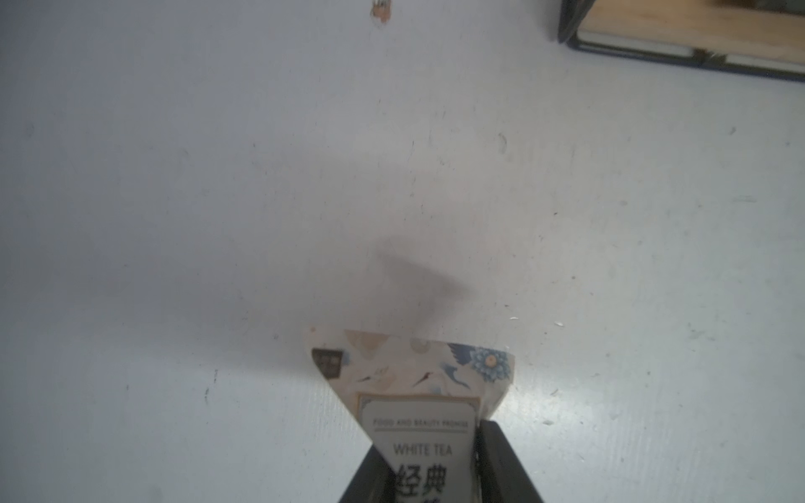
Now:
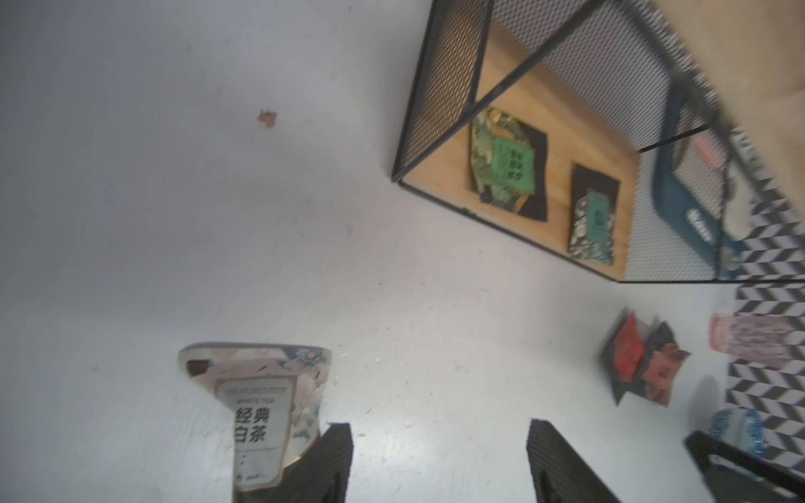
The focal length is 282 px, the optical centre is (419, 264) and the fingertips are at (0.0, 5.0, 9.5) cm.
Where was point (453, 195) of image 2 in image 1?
[679, 29]
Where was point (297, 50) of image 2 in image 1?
out of view
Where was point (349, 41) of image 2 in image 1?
out of view
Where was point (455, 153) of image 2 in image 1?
out of view
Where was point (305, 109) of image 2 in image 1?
out of view
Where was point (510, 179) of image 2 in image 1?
out of view
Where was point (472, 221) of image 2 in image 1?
[715, 74]
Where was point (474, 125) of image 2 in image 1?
out of view
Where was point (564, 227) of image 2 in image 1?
out of view
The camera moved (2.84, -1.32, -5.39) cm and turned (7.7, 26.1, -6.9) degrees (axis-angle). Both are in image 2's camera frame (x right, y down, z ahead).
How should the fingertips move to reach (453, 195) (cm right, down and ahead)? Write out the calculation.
In image 1: (679, 29)
Lens distortion: small
Without the rotation = (679, 29) rotated by (-7.7, -26.1, 6.9) degrees = (508, 148)
Parallax in x = 508 - 453 = 55 px
Pixels from centre = 508 - 419 = 89 px
Depth = (focal length × move right - pixels from centre × move ahead) / parallax = (282 × 2.84 - 89 × (-5.39)) / 55 = (800.88 - (-479.71)) / 55 = 1280.59 / 55 = 23.3 cm
Right of the camera ≈ 2.8 cm
Down from the camera ≈ -5.3 cm
From the fingertips = (right, down, depth) - fingertips = (2.8, -5.3, 23.3) - (0.0, 5.0, 9.5) = (2.8, -10.3, 13.8) cm
If I closed now, would that point be between the fingertips? no
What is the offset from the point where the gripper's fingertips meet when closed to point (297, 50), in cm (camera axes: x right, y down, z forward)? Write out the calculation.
In image 1: out of view, so can't triangulate
Depth ≈ 18.3 cm
Right of the camera ≈ -8.0 cm
Down from the camera ≈ -13.0 cm
From the fingertips = (right, down, depth) - fingertips = (-8.0, -13.0, 18.3) - (0.0, 5.0, 9.5) = (-8.0, -18.0, 8.8) cm
If I closed now, would that point be between the fingertips? no
